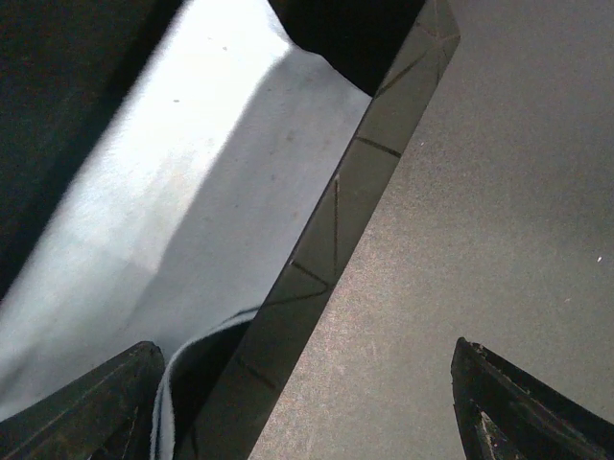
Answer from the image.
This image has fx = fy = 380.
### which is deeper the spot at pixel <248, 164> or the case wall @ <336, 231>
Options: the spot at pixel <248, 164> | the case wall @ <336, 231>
the spot at pixel <248, 164>

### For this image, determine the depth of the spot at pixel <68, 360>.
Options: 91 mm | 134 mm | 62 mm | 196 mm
91 mm

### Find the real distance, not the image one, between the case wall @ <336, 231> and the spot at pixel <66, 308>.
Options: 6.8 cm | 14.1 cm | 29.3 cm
6.8 cm

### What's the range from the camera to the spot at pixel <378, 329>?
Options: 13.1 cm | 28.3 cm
13.1 cm

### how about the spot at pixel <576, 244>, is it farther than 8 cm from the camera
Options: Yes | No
Yes

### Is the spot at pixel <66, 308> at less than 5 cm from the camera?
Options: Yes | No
No

